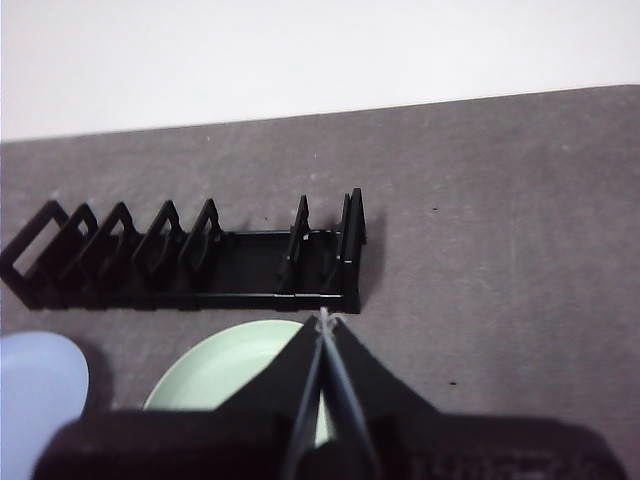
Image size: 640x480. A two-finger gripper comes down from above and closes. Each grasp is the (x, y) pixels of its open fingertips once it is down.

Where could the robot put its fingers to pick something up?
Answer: [[201, 340], [211, 373]]

